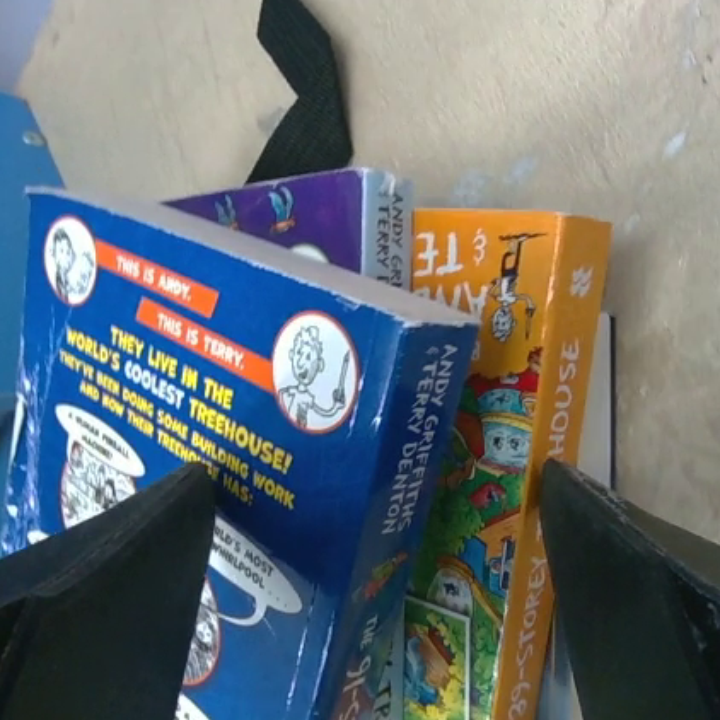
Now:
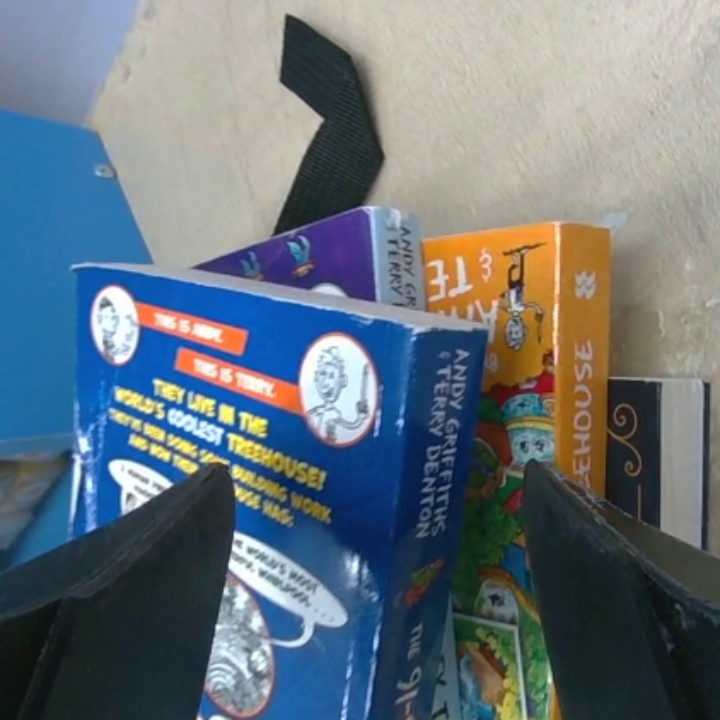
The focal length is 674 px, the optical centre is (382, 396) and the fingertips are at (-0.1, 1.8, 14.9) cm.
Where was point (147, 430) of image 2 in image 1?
[100, 380]
